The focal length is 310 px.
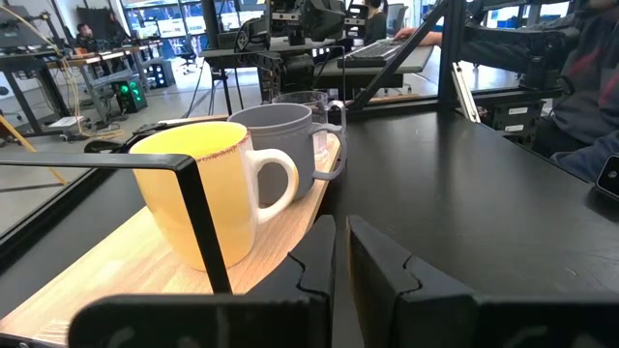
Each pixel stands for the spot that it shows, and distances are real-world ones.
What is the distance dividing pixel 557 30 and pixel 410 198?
61.5cm

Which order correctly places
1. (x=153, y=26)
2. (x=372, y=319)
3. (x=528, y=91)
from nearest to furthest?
(x=372, y=319) → (x=528, y=91) → (x=153, y=26)

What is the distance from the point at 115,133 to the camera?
134.33 inches

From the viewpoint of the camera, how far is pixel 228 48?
3.666 feet

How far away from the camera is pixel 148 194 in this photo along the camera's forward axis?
207 mm

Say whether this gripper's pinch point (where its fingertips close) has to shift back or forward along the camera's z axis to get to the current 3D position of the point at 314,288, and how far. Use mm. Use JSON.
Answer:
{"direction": "back", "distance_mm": 51}

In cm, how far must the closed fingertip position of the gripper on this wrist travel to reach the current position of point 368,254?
3.4

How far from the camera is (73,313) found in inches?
8.65

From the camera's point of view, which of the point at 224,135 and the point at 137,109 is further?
the point at 137,109

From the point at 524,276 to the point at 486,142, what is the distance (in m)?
0.33

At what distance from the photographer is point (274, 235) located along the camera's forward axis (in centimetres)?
27.8

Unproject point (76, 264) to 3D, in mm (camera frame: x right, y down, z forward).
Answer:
(-202, 75, 266)

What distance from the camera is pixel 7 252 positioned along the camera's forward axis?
0.37 m

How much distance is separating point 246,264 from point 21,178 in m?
3.44

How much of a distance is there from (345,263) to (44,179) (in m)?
3.25

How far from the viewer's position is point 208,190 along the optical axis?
20.2 centimetres

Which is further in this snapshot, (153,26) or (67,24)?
(153,26)

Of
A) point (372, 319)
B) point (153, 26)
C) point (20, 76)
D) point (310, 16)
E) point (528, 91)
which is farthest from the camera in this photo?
point (153, 26)

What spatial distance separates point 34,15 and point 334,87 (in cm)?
428.5

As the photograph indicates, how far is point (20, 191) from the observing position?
2449 millimetres

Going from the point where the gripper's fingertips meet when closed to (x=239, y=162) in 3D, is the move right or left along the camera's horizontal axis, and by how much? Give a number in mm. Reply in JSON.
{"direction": "left", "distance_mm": 59}

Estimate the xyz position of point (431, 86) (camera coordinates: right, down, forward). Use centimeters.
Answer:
(33.8, -25.5, 87.9)

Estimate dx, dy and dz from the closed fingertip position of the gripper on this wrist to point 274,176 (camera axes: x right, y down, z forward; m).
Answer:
(-0.042, -0.019, 0.156)

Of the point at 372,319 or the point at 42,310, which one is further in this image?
the point at 42,310

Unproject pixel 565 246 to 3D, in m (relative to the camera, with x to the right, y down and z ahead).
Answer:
(0.247, 0.068, 0.302)

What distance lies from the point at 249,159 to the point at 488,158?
0.41 metres

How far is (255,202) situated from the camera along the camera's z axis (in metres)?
0.24
